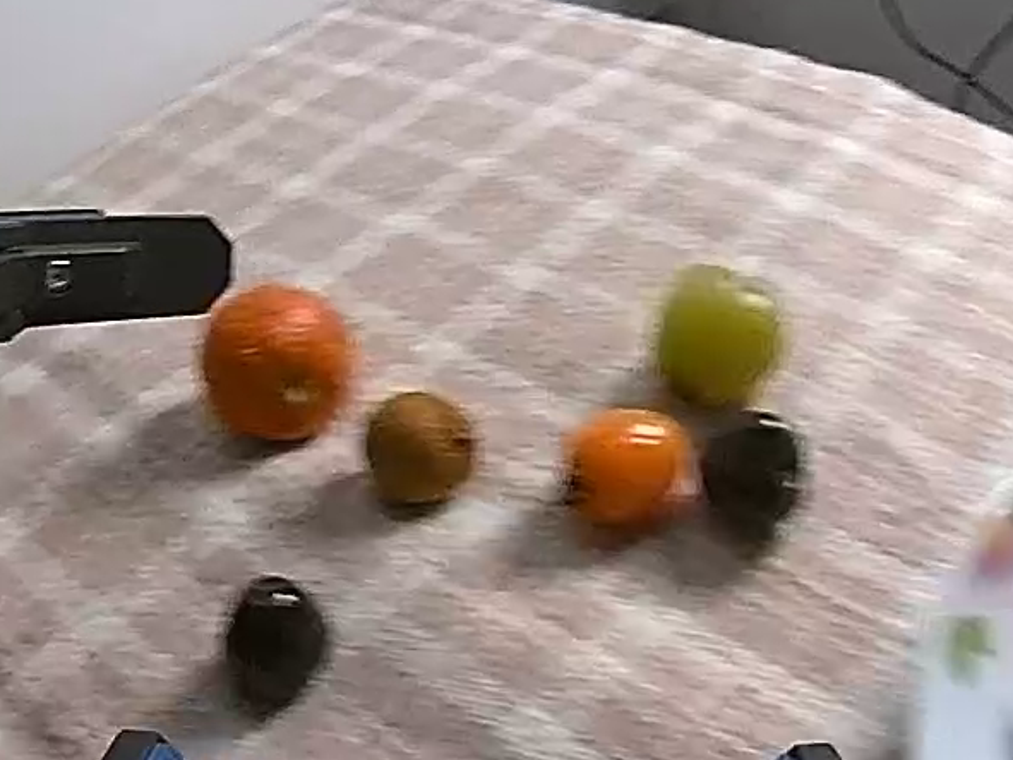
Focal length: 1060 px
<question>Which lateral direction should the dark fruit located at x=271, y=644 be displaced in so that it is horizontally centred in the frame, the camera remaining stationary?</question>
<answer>Right</answer>
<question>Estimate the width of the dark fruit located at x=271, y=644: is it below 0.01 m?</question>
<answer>No</answer>
